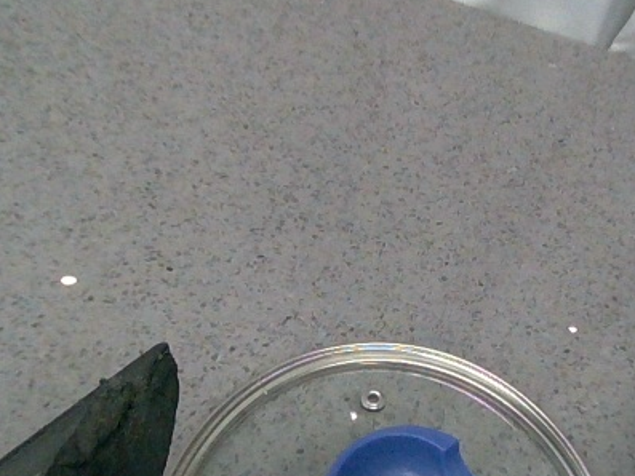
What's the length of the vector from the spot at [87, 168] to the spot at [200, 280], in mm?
About 90 mm
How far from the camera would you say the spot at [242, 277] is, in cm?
About 29.5 cm
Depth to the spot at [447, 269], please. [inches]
About 12.2 in
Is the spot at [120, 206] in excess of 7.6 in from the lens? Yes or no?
Yes
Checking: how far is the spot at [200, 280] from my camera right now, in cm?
About 29.2 cm
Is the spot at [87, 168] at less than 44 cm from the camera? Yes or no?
Yes
